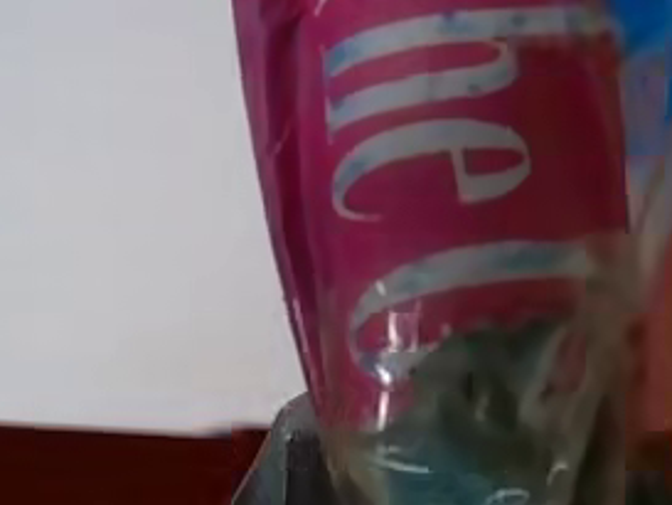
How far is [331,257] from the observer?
0.064 metres

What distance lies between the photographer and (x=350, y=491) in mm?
63

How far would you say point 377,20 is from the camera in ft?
0.205

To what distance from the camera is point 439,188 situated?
0.198 ft

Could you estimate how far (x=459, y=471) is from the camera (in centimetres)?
5.8

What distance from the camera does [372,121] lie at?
0.204 ft

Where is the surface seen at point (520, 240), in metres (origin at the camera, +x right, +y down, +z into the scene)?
(0.011, -0.001, 0.060)

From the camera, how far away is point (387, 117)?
6.2 cm

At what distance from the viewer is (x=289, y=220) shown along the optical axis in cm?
6.9

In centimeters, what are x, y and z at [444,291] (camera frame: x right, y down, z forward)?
(0.7, 0.2, 6.0)

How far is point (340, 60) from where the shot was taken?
0.064 m

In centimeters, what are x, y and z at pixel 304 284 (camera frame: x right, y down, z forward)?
(-0.2, 0.2, 6.8)
